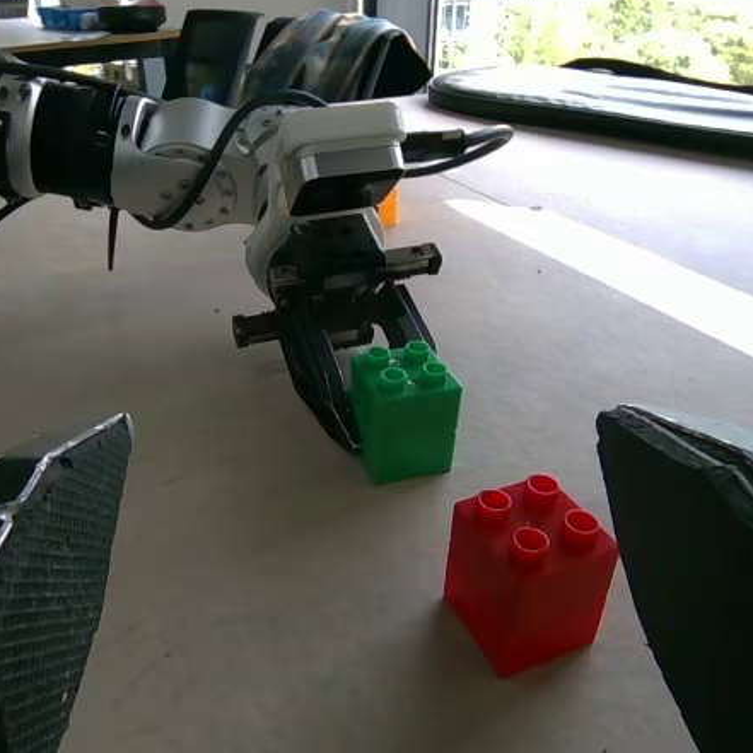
How wide should I open the fingers to get around the green cube @ column 405, row 391? Give it in centimeters. Leave out the unit.
Answer: 3.6
How far is the green cube @ column 405, row 391 from me, looking through this camera? Give it in centimeters. Leave out the unit.
Answer: 22.9
Work out how far the red cube @ column 533, row 557 is from the green cube @ column 405, row 391. Give it in centimeters. Leave out the unit.
Answer: 7.9
